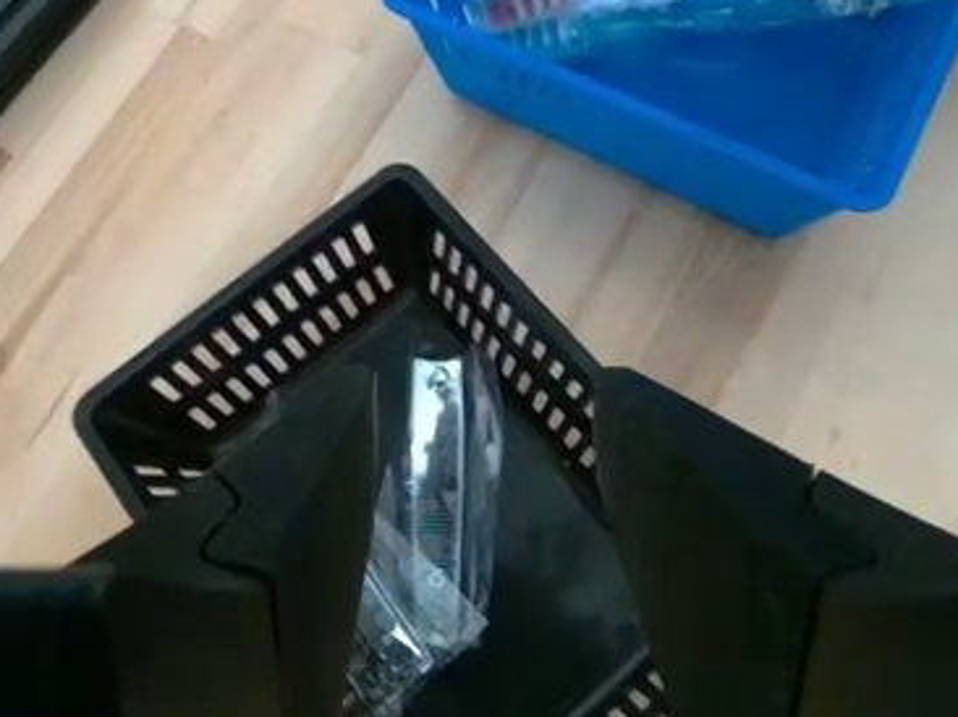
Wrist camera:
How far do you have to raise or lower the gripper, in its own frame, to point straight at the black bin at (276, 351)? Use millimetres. 55 mm down
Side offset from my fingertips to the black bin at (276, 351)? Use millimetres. 51 mm to the left
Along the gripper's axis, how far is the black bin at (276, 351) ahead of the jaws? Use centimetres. About 13.1 cm
